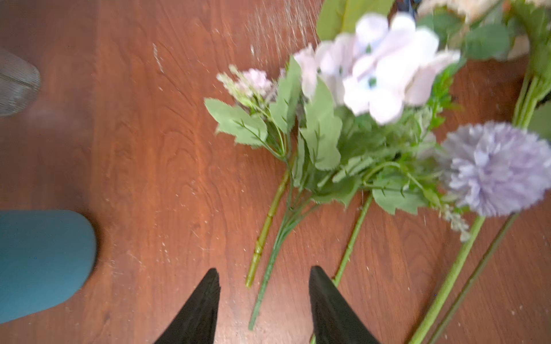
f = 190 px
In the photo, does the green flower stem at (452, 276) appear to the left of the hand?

no

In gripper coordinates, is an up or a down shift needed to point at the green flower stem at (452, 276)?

down

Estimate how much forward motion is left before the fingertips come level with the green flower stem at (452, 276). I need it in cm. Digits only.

6.8

